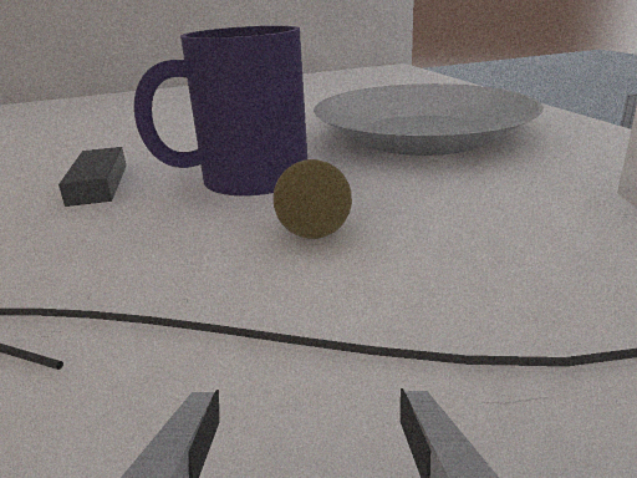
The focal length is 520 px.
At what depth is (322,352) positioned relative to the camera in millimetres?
186

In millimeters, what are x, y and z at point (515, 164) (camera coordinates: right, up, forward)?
(133, 50, 352)

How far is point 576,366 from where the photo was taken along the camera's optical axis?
174 millimetres

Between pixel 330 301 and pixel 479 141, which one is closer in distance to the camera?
pixel 330 301

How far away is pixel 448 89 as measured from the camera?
1.574 ft

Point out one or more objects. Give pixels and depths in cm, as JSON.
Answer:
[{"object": "plate", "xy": [427, 116], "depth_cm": 46.4}, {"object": "block", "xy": [93, 177], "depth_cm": 32.4}, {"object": "ball", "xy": [312, 199], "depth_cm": 24.3}, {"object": "mug", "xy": [234, 106], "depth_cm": 30.1}]

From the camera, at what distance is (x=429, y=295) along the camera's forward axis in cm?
21.6

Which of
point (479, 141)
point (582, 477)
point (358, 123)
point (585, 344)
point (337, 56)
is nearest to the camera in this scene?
point (582, 477)

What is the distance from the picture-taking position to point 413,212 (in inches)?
11.47

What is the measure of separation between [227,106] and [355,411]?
0.662 ft

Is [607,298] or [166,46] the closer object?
[607,298]

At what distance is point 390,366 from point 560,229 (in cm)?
13.8

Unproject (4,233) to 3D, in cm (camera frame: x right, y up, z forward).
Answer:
(-17.7, 0.3, 29.3)

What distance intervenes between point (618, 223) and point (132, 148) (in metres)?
0.357

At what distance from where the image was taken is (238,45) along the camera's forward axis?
0.937ft

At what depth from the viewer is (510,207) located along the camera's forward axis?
291 mm

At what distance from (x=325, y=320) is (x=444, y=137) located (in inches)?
7.36

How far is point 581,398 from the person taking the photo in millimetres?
161
